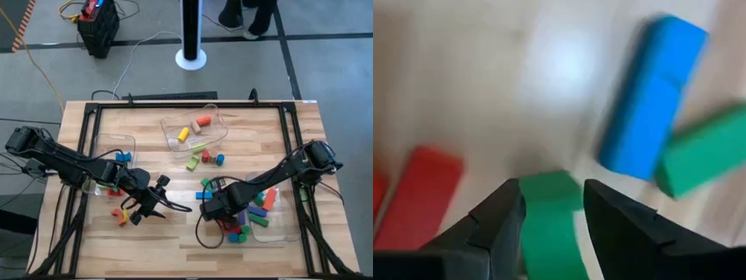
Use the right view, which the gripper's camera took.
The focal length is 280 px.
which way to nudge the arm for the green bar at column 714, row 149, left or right Right
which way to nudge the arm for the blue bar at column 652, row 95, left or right Right
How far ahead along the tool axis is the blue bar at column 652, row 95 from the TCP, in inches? 1.3 in
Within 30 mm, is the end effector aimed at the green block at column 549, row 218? Yes
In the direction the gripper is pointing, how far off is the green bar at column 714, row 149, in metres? 0.035 m
